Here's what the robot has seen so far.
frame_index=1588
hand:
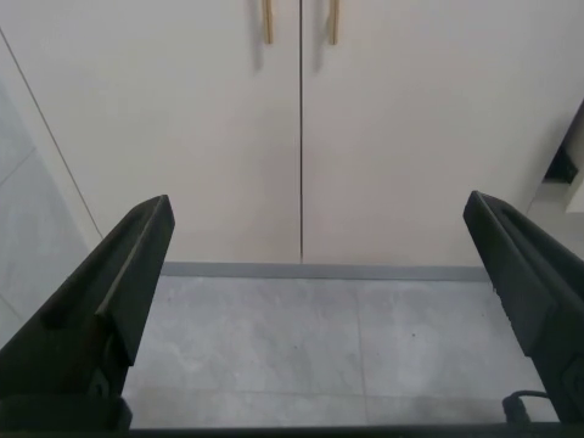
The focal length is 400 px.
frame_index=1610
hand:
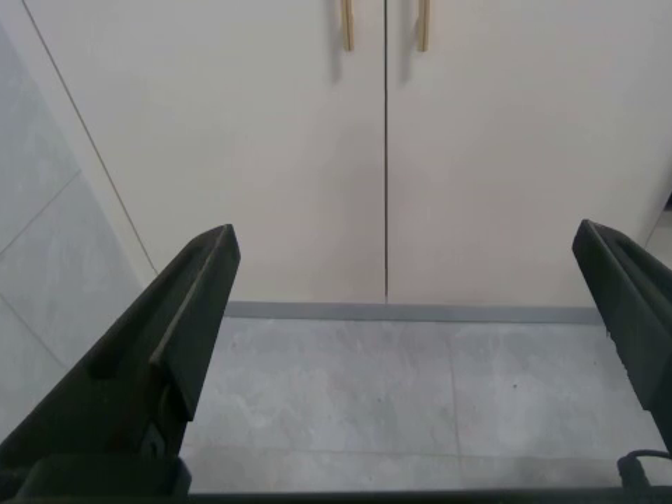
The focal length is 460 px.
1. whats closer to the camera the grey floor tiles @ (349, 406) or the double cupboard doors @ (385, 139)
the double cupboard doors
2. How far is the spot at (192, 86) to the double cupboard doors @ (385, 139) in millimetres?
about 263 mm
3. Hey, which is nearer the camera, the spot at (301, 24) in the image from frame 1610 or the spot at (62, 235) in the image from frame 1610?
the spot at (301, 24) in the image from frame 1610
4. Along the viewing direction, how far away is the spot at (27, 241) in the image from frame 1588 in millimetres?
about 681 mm
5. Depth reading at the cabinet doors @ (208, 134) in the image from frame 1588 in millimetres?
about 667 mm
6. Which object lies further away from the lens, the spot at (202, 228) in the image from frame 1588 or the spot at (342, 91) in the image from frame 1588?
the spot at (202, 228) in the image from frame 1588
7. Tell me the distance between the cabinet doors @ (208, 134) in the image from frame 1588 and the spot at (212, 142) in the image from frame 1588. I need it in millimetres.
about 17 mm
